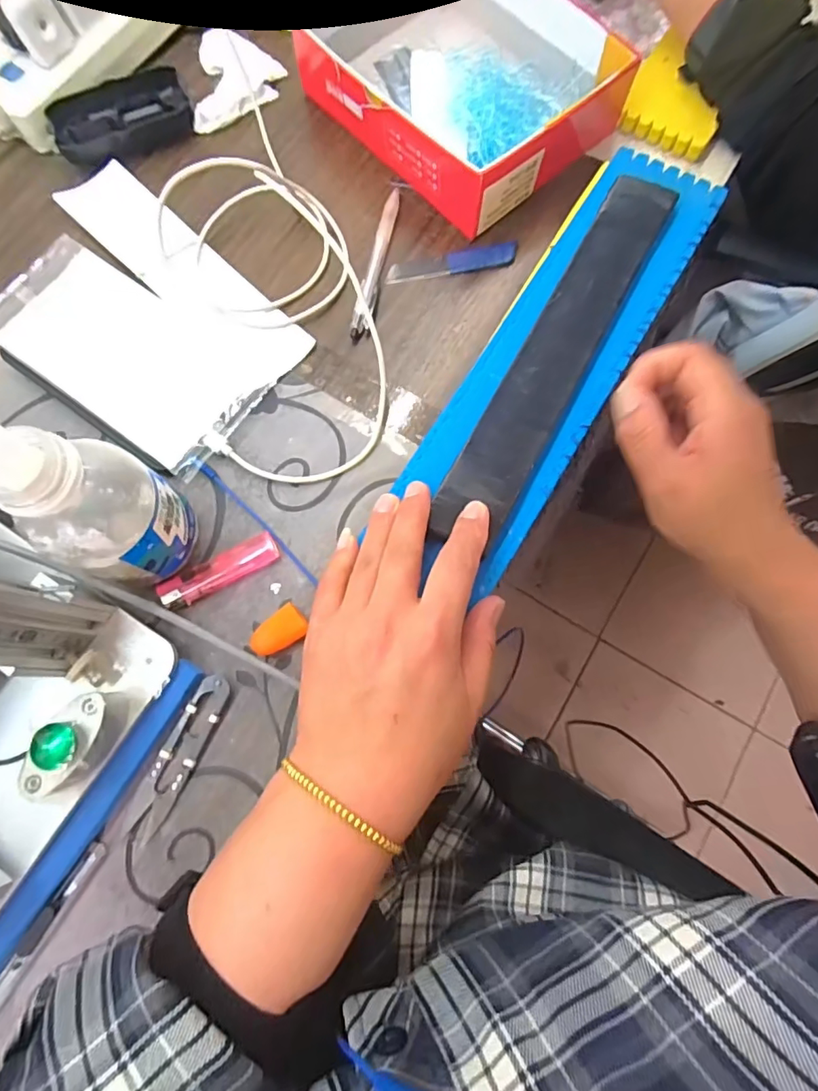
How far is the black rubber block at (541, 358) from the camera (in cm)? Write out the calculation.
Opposite edges: (649, 183), (422, 577)
Real span across the line of sight ≈ 27.9 cm
Span in pixels = √((649 - 422)² + (577 - 183)²) = 455 px
Focal length ≈ 530 px
Distance = focal length × real span / span in pixels = 530 × 27.9 / 455 = 32.5 cm
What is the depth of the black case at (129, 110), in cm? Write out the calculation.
Opposite edges: (55, 144), (189, 98)
Real span across the line of sight ≈ 11.4 cm
Span in pixels = √((189 - 55)² + (144 - 98)²) = 142 px
Distance = focal length × real span / span in pixels = 530 × 11.4 / 142 = 42.5 cm
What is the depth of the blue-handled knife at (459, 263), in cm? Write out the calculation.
Opposite edges: (386, 275), (516, 252)
Real span across the line of sight ≈ 10.2 cm
Span in pixels = √((516 - 386)² + (275 - 252)²) = 132 px
Distance = focal length × real span / span in pixels = 530 × 10.2 / 132 = 41.0 cm
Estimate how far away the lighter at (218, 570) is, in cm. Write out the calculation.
Opposite edges: (160, 602), (275, 543)
Real span across the line of sight ≈ 8.4 cm
Span in pixels = √((275 - 160)² + (602 - 543)²) = 129 px
Distance = focal length × real span / span in pixels = 530 × 8.4 / 129 = 34.5 cm
